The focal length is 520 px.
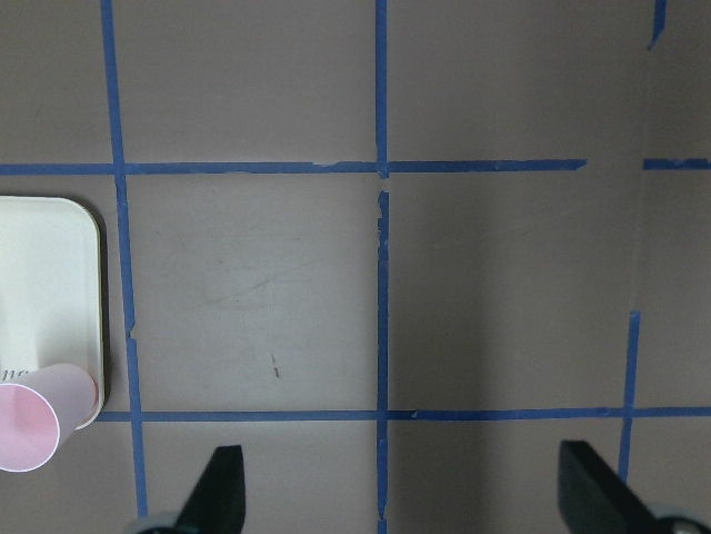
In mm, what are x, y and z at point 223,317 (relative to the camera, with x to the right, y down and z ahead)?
(-128, 46, 491)

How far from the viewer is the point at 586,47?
1.486 ft

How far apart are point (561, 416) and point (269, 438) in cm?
28.8

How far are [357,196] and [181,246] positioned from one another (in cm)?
17.0

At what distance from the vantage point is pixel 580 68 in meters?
0.456

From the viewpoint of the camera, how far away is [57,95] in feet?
1.509

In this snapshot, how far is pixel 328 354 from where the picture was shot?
0.496 metres

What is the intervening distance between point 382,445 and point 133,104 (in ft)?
1.300

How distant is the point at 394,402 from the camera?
503 millimetres

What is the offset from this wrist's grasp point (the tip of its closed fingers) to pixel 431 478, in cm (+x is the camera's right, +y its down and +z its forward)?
(6.0, 15.2, 35.5)

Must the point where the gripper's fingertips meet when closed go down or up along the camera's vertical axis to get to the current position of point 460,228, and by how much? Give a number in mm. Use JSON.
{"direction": "up", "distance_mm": 95}

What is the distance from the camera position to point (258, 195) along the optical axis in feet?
1.552

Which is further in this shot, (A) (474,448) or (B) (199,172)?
(A) (474,448)

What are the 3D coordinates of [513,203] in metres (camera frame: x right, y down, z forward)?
(0.143, -0.061, 0.474)

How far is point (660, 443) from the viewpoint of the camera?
0.510 metres

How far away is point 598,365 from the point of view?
0.497 metres

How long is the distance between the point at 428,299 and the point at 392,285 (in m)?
0.037

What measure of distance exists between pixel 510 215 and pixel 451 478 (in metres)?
0.267

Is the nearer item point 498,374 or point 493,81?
point 493,81

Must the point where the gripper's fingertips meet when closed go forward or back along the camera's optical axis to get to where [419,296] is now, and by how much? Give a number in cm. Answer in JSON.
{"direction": "forward", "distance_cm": 32.7}

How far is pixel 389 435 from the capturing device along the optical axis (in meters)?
0.508

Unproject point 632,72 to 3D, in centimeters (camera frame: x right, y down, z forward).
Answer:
(24.3, -17.4, 45.6)

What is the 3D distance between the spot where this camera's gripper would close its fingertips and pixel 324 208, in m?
0.337

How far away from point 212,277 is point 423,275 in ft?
0.651

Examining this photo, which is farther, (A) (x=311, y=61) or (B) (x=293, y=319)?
(B) (x=293, y=319)
